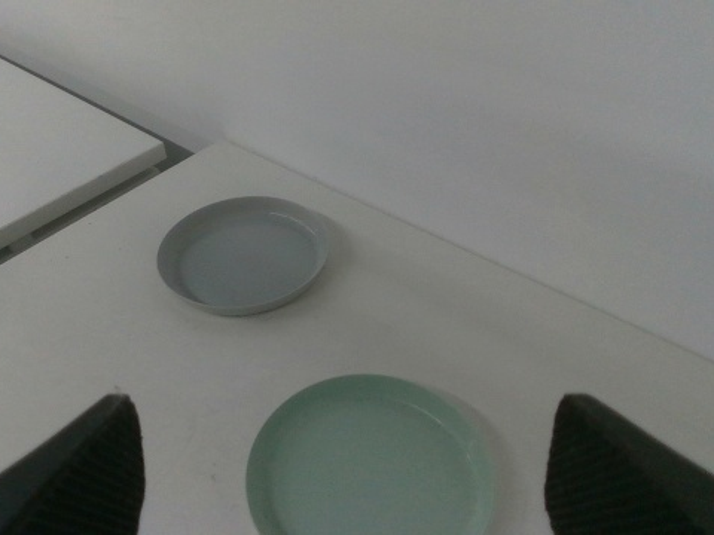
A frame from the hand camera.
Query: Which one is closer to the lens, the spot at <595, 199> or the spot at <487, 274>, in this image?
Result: the spot at <595, 199>
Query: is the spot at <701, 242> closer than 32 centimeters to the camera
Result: nope
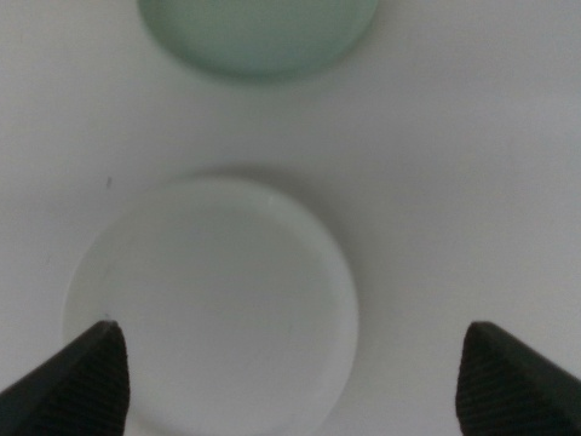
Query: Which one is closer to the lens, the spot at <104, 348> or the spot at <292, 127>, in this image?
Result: the spot at <104, 348>
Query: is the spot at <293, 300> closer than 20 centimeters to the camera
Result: nope
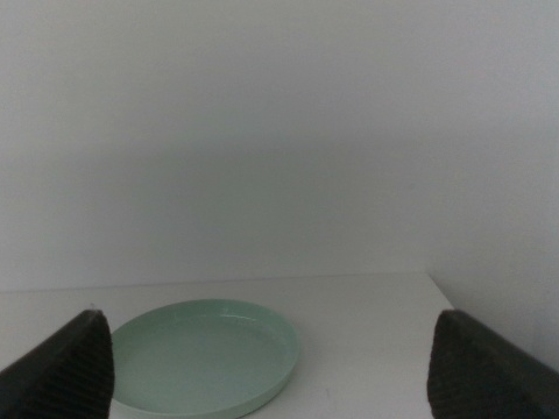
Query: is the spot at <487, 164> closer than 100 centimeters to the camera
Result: yep
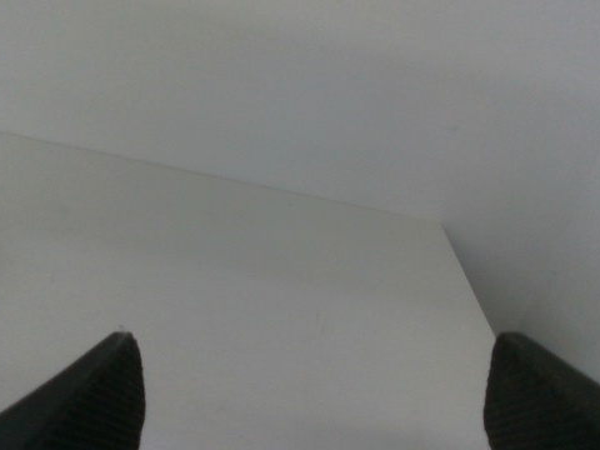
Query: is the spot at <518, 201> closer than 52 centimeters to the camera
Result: nope
